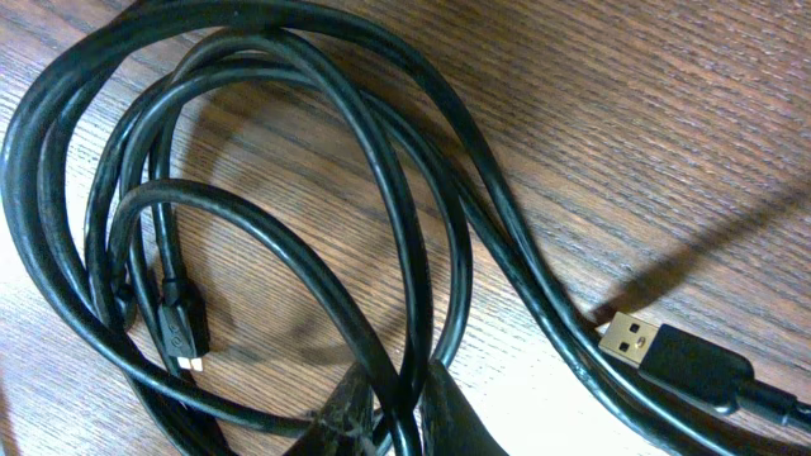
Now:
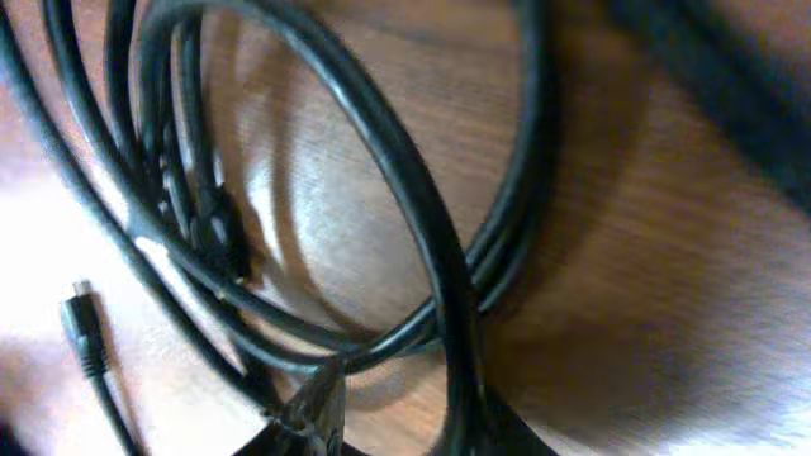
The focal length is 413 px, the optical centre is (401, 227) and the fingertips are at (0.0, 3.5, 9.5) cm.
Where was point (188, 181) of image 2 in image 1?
[147, 274]
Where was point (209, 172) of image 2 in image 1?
[177, 264]
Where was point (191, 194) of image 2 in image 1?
[155, 288]
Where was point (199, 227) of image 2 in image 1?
[165, 313]
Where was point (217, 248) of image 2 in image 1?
[180, 335]
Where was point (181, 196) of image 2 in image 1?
[143, 289]
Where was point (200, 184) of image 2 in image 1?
[166, 276]
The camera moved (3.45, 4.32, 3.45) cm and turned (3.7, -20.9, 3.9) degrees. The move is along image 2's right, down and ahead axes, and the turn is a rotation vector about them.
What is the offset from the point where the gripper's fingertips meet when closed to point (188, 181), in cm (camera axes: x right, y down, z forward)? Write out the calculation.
Same point in image 1: (147, 274)
Lens distortion: small
With the camera's turn undone = (147, 274) rotated by (-3.7, 20.9, -3.9) degrees = (326, 304)
Shift in x = 326 - 188 = 138 px
Pixels from centre = 326 - 401 = -75 px
Depth = (focal length × move right - pixels from centre × move ahead) / shift = (413 × 3.45 - (-75) × 3.45) / 138 = (1424.85 - (-258.75)) / 138 = 1683.6 / 138 = 12.2 cm
Right of the camera = (x - centre x) × depth / focal length = (188 - 401) × 12.2 / 413 = -6.3 cm
Down from the camera = (y - centre y) × depth / focal length = (181 - 227) × 12.2 / 413 = -1.4 cm
From the fingertips = (right, down, depth) - fingertips = (-6.3, -1.4, 12.2) - (0.0, 3.5, 9.5) = (-6.3, -4.9, 2.7) cm
If I closed now, would that point be between the fingertips? no
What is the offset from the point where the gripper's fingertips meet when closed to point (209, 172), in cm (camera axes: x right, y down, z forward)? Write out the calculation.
Same point in image 1: (177, 264)
Lens distortion: small
With the camera's turn undone = (177, 264) rotated by (-3.7, 20.9, -3.9) degrees = (348, 294)
Shift in x = 348 - 209 = 139 px
Pixels from centre = 348 - 401 = -53 px
Depth = (focal length × move right - pixels from centre × move ahead) / shift = (413 × 3.45 - (-53) × 3.45) / 139 = (1424.85 - (-182.85)) / 139 = 1607.7 / 139 = 11.6 cm
Right of the camera = (x - centre x) × depth / focal length = (209 - 401) × 11.6 / 413 = -5.4 cm
Down from the camera = (y - centre y) × depth / focal length = (172 - 227) × 11.6 / 413 = -1.5 cm
From the fingertips = (right, down, depth) - fingertips = (-5.4, -1.5, 11.6) - (0.0, 3.5, 9.5) = (-5.4, -5.0, 2.1) cm
If I closed now, would that point be between the fingertips? no
